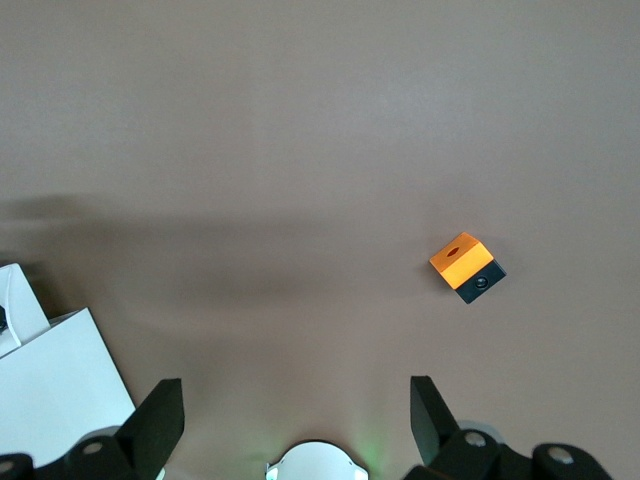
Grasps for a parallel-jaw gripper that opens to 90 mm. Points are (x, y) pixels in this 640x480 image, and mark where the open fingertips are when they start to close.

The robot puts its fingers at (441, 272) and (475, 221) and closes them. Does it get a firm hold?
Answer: No

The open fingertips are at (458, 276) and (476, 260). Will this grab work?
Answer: No

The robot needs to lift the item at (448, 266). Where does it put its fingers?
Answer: [[443, 287], [491, 249]]

